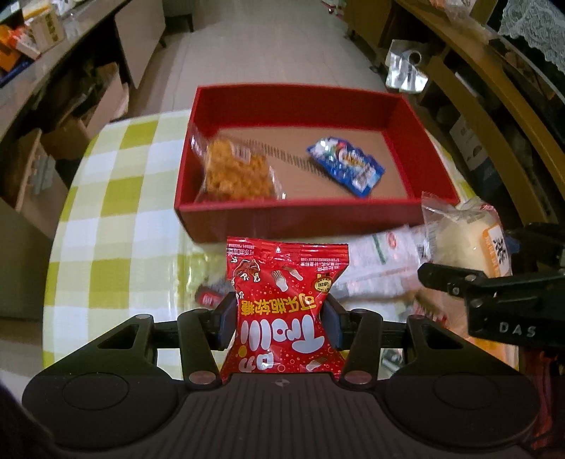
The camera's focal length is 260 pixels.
Between the point at (208, 288) and the point at (192, 61), the greater distance from the camera belongs to the point at (192, 61).
Along the camera's viewing axis, the point at (398, 186) is 31.8cm out.
From the lens, the point at (278, 348) is about 12.9cm away.
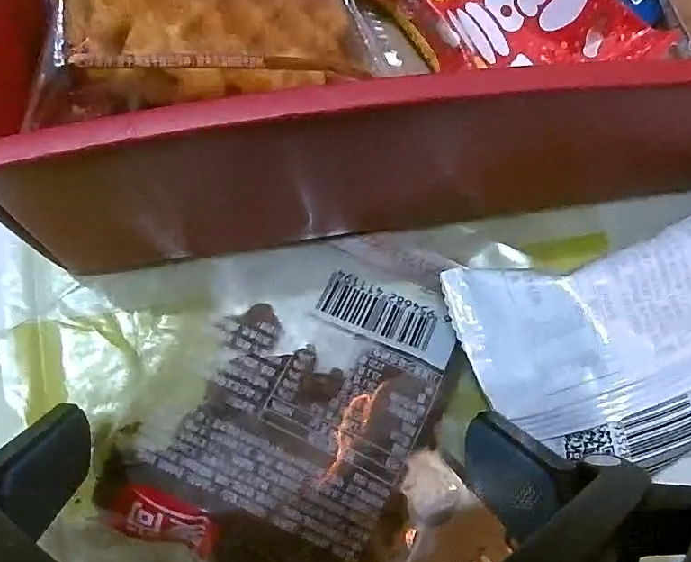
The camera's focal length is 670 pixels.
Along the camera's viewing axis, the point at (160, 374) is 15.8cm out.
From the lens, the point at (293, 476) is about 14.3cm away.
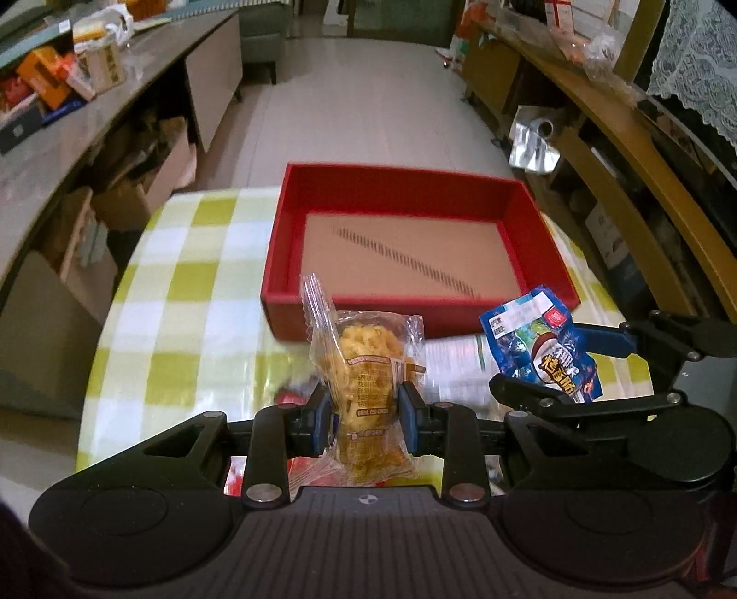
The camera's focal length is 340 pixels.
Along the camera's viewing axis, the point at (116, 108) is 31.6cm out.
From the lens, the point at (423, 233) is about 39.9cm away.
